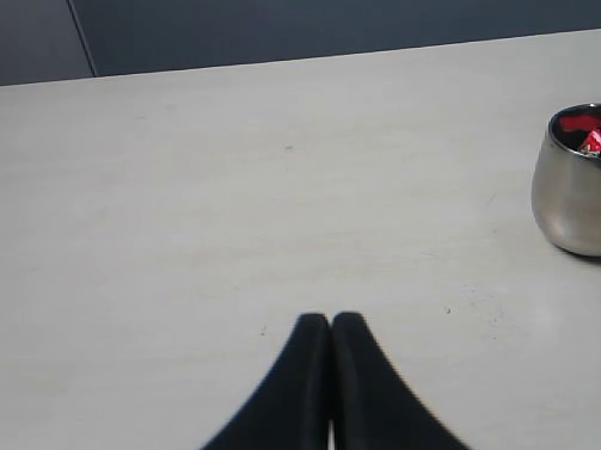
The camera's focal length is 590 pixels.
Prompt: How far is the point at column 437, row 356 from where the picture was taken?
Response: It's roughly 33.4 cm from the lens.

Prompt: Compare the depth of the cup near column 600, row 198 and the point at column 316, row 256. Which is farther?
Response: The farther one is the point at column 316, row 256.

Prompt: For the point at column 105, row 232 and the point at column 552, row 325, whose distance to the camera is larger?
Response: the point at column 105, row 232

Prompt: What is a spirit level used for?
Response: It is used to check whether a surface is perfectly horizontal or vertical.

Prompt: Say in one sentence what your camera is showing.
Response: A mostly bare, pale table is in view, with a shiny metal container holding something red at the right edge and dark gripper fingers at the bottom.

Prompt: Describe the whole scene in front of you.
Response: You are looking down at a light-coloured tabletop that is mostly empty and has a few small marks on it. A silver metal container with red contents sits at the right, partly cut off by the edge of the view. A dark grey surface lies beyond the table, and your two dark gripper fingers point in from the bottom.

Prompt: I want to know how far the point at column 126, row 277 is from the camera.
Response: Roughly 41.8 cm from the viewpoint.

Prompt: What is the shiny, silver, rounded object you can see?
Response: It is a metal container, like a cup or small pot.

